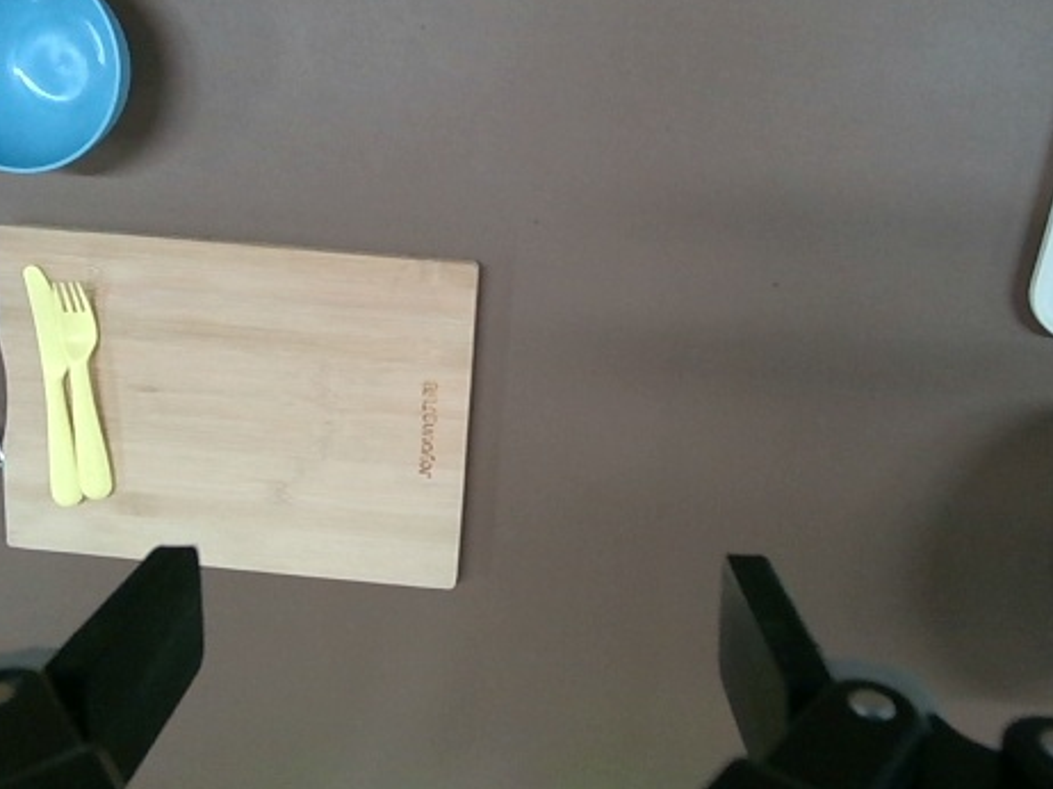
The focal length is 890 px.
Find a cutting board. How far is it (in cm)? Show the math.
Pixel: (286, 386)
Edge pixels: (8, 388), (465, 426)
Size in pixels = √((465 - 8)² + (426 - 388)²) = 459 px
True size ≈ 32.3 cm
Depth = focal length × true size / size in pixels = 890 × 32.3 / 459 = 62.6 cm
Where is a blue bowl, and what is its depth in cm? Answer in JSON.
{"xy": [17, 60], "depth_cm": 57.1}
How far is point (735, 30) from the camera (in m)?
0.567
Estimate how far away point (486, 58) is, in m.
0.575
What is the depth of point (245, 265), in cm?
59.5
